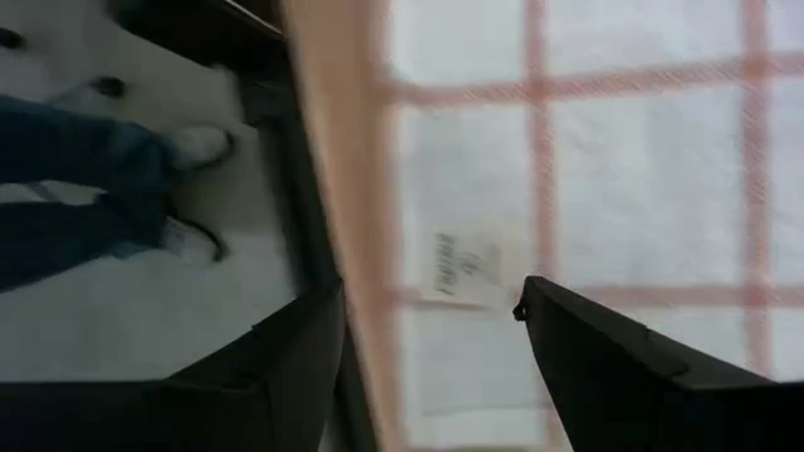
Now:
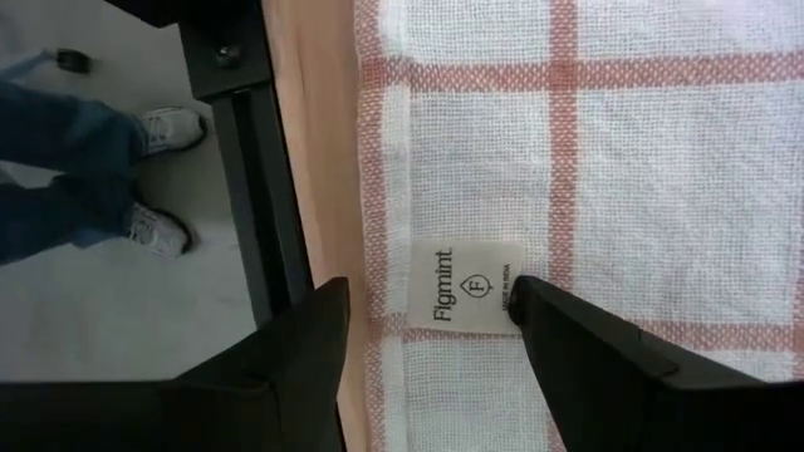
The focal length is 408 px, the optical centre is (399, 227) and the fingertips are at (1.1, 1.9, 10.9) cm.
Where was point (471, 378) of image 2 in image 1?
[473, 340]
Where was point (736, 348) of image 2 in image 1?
[695, 305]
